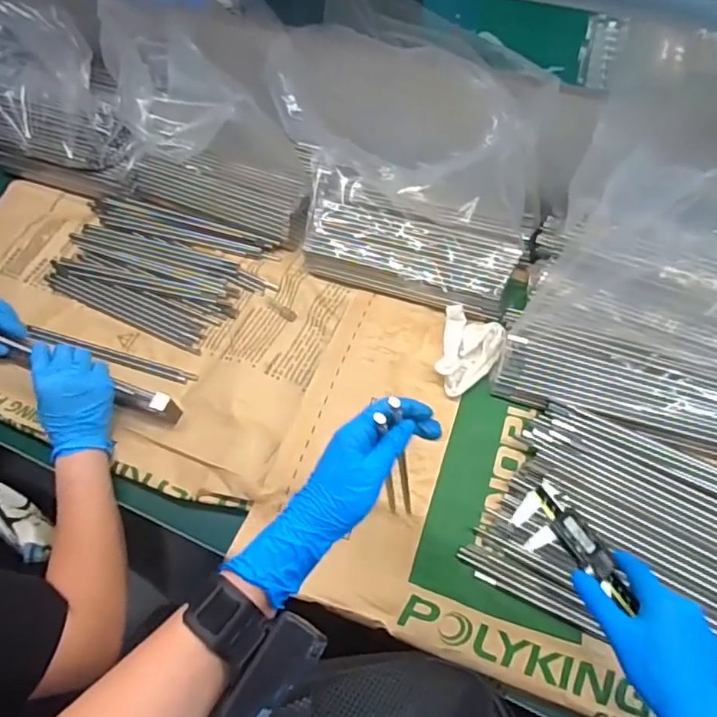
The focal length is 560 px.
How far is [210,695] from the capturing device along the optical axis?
36.5 centimetres

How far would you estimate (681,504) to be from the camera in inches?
24.00

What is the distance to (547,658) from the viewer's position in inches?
22.33

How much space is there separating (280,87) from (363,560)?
1.807 feet

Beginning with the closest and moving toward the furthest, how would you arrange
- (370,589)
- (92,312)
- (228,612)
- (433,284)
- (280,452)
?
1. (228,612)
2. (370,589)
3. (280,452)
4. (433,284)
5. (92,312)

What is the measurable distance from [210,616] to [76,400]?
16.44 inches

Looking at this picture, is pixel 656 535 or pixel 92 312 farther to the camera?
pixel 92 312

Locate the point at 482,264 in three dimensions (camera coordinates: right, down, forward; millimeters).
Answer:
(166, -126, 736)

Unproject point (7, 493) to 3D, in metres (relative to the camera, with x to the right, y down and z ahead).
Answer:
(-0.466, 0.179, 0.782)

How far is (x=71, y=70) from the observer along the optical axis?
2.804 ft

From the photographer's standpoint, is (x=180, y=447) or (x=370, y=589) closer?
(x=370, y=589)

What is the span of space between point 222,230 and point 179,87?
0.254m

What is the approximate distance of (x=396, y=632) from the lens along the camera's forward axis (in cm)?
57.7

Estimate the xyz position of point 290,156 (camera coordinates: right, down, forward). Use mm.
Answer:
(-93, -284, 787)

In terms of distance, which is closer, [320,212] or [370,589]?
[370,589]

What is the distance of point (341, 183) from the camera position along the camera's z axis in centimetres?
79.7

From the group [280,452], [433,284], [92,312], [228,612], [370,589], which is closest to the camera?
[228,612]

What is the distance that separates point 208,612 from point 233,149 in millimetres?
653

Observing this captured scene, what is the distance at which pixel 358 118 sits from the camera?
71.7cm

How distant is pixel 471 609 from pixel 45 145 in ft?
3.004

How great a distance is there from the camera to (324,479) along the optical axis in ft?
1.359

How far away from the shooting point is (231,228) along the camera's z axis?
0.877 m

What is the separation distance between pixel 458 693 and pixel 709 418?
409 mm
